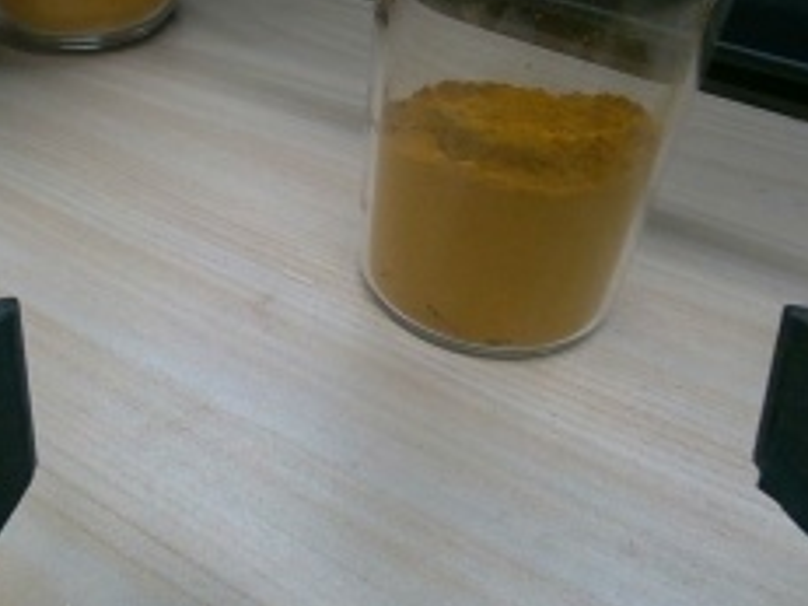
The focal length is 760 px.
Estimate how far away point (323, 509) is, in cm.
13.0
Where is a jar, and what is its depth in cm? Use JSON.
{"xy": [550, 5], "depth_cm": 11.2}
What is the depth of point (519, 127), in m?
0.126
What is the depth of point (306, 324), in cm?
16.3
